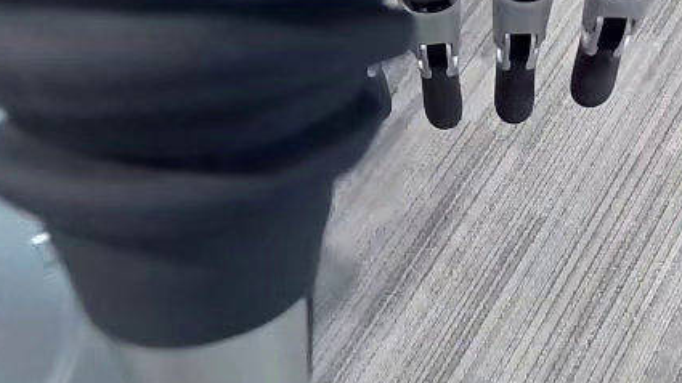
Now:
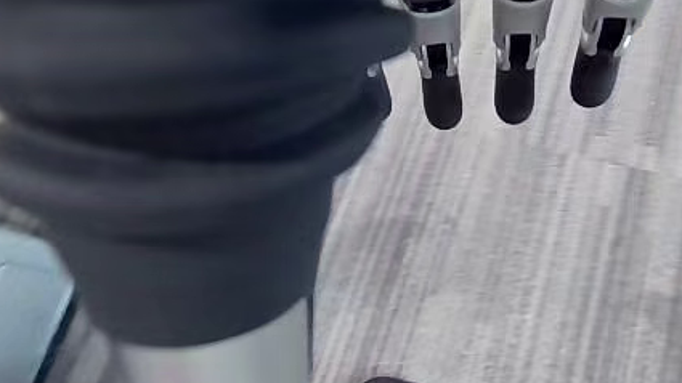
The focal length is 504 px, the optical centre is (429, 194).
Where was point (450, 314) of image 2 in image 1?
out of view
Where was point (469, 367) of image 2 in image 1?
out of view
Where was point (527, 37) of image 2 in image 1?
on the gripper
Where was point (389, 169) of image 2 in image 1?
[583, 245]
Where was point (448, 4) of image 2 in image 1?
on the gripper
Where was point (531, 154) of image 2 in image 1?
out of view
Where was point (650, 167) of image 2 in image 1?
out of view
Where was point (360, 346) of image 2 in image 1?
out of view
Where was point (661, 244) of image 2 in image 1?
out of view
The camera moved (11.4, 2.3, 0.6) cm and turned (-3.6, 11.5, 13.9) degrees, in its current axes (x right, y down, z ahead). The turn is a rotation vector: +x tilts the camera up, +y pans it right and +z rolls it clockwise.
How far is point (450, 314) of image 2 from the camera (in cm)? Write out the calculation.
Match in image 1: out of view, so can't triangulate
Depth by eye ≈ 55.7 cm
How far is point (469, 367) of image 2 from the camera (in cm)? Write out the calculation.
Match in image 1: out of view, so can't triangulate
Depth by eye ≈ 53.9 cm
